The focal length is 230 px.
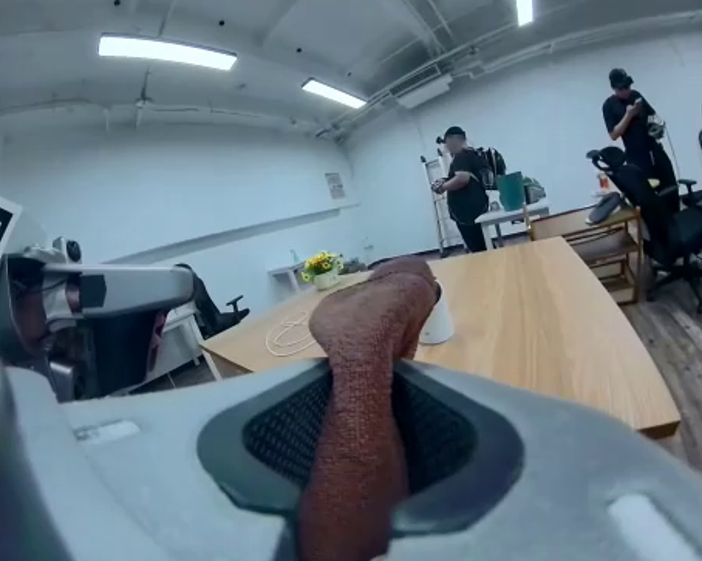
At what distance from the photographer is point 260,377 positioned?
0.08 metres

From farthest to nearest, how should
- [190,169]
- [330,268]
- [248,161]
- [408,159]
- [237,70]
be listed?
1. [408,159]
2. [248,161]
3. [190,169]
4. [237,70]
5. [330,268]

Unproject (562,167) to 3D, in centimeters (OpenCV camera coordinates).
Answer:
(324.2, -160.9, 251.1)

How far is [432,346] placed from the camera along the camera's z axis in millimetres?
409

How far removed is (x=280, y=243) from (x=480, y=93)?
4194 millimetres

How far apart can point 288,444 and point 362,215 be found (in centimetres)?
524.0

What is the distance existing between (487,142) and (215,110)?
4173mm

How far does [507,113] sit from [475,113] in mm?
553

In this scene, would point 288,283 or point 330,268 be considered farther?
point 288,283

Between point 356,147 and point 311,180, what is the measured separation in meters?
1.50

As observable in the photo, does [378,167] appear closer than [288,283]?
No

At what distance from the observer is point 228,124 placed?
283.1cm

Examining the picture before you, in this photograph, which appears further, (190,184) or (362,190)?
(362,190)

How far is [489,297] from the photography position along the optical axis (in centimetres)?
49.6

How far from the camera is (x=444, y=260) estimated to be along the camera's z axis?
0.94 meters

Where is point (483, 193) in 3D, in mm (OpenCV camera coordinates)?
(1211, -763, 1843)

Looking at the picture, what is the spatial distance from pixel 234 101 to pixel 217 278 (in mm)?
2458

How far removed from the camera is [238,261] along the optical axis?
3.04 meters

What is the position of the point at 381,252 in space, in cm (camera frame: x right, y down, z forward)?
(66.9, -61.0, 512.7)

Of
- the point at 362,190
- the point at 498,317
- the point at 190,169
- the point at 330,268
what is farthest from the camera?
the point at 362,190

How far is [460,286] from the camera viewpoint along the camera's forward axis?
624 millimetres

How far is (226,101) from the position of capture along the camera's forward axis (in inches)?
94.48

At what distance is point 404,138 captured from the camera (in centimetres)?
394.6
